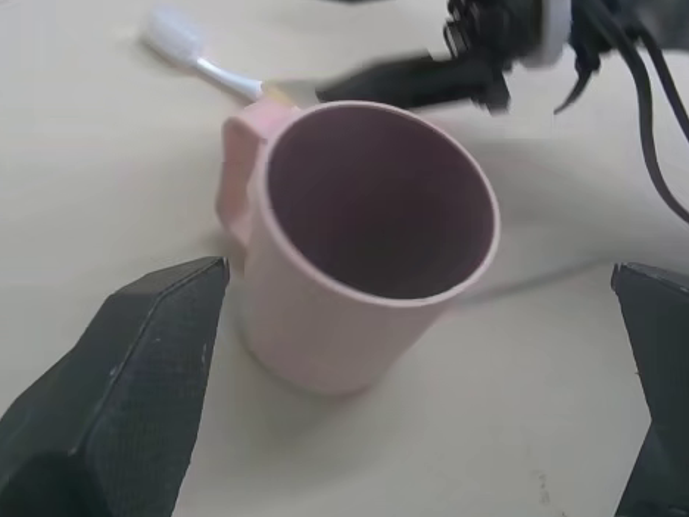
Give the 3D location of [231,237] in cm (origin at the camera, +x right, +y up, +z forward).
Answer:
(-5.0, 1.0, 26.6)

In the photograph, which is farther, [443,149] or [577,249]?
[577,249]

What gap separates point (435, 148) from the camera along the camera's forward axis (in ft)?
0.683

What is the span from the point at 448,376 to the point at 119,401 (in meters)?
0.216

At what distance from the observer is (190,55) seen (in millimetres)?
315

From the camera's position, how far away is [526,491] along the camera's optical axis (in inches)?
9.89

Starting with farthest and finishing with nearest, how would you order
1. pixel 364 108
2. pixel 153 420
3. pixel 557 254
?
pixel 557 254, pixel 364 108, pixel 153 420

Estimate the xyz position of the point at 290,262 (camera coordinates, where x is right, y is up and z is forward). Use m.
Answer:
(-0.015, -0.001, 0.168)

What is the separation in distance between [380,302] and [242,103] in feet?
0.599

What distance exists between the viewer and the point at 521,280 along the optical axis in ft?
0.976

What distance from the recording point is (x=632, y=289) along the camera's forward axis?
96 mm

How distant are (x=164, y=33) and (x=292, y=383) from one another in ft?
0.668

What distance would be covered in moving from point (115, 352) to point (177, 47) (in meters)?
0.284

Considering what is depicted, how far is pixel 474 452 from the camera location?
0.831 ft

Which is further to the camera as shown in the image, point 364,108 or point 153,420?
point 364,108

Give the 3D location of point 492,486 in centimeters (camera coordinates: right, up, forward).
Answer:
(6.4, -9.8, 24.9)

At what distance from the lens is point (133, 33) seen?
0.315m

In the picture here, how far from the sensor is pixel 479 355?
27.3 centimetres

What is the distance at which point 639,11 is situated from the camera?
257mm

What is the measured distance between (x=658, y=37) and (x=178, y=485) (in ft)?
0.956

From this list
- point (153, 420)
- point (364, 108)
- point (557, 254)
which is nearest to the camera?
point (153, 420)

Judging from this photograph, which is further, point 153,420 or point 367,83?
point 367,83

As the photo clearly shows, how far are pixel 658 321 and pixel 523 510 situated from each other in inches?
7.52
